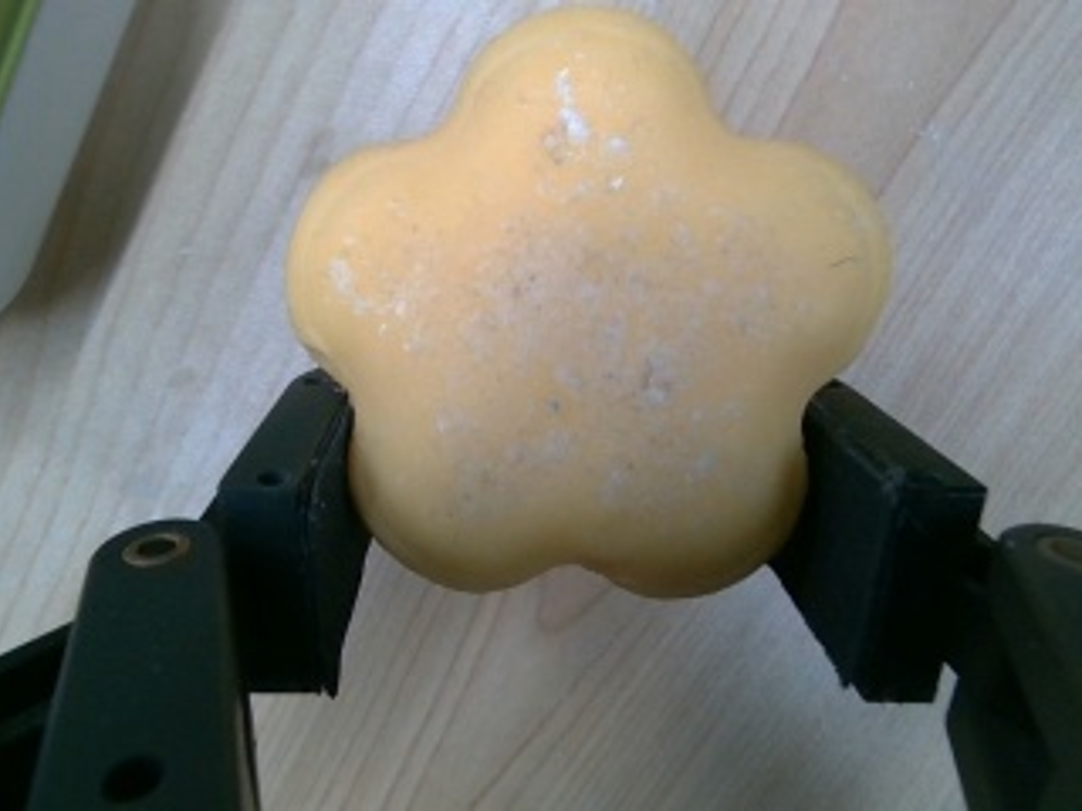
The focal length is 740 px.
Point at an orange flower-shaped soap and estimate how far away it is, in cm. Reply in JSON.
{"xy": [590, 272], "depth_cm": 6.3}
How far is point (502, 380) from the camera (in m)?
0.065
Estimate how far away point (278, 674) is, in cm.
7.3
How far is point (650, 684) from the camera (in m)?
0.134
